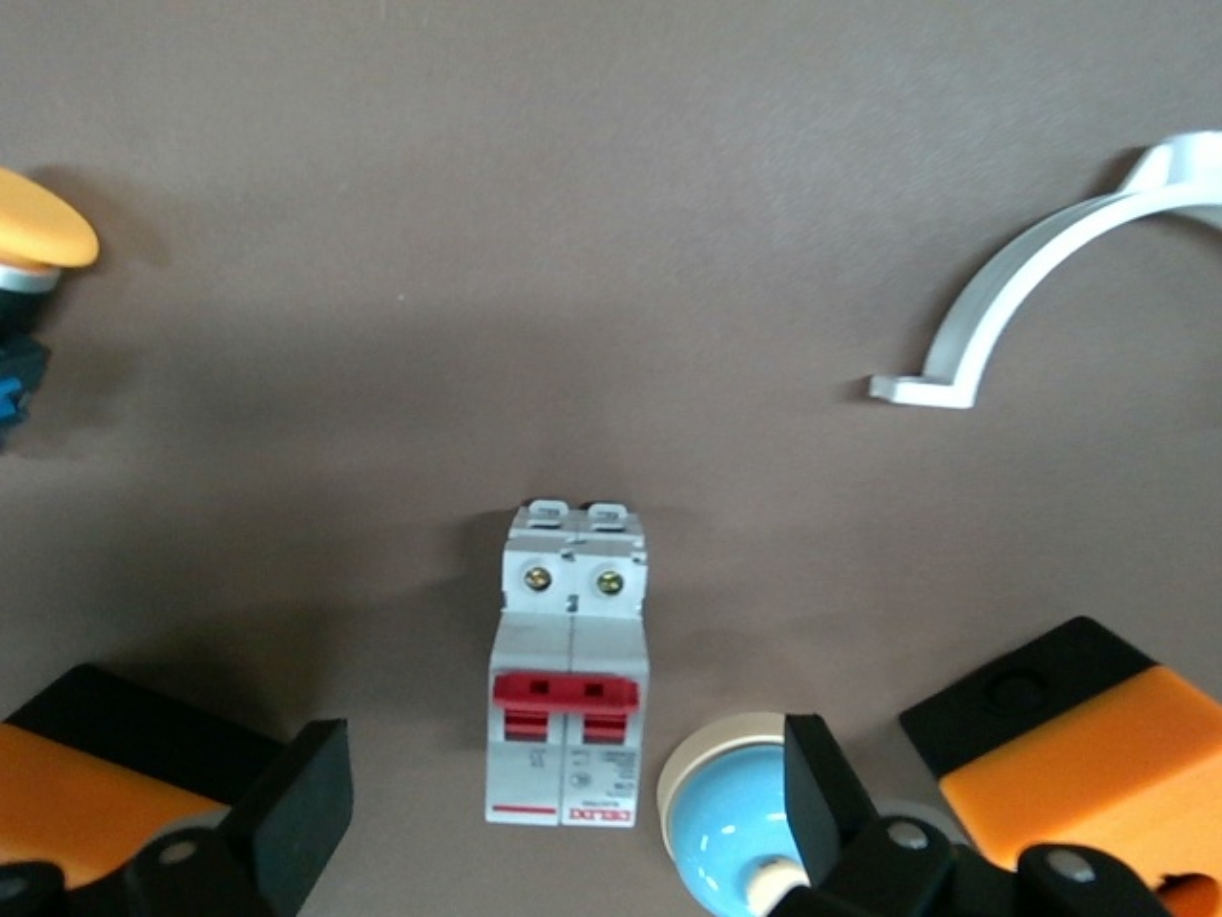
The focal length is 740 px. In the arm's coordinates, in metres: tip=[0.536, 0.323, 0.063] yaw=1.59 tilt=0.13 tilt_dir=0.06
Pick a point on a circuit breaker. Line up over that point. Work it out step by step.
Circuit breaker: pixel (571, 690)
Spot straight below the gripper: (567, 726)
Offset right in the picture ≈ 0.001 m
Offset up in the picture ≈ 0.011 m
Picture right, in the arm's axes = (cos(yaw), sin(yaw)) = (cos(1.59), sin(1.59)) = (-0.019, 1.000)
Picture up, in the arm's axes = (-sin(yaw), cos(yaw)) = (-1.000, -0.019)
Move = offset right * picture right + offset up * picture up = 0.001 * (-0.019, 1.000) + 0.011 * (-1.000, -0.019) = (-0.011, 0.001) m
New position = tip + move = (0.536, 0.323) + (-0.011, 0.001) = (0.525, 0.324) m
Length of the move = sqrt((-0.011)^2 + 0.001^2) = 0.011 m
Already lined up (within 0.02 m)? 0.011 < 0.02, so yes
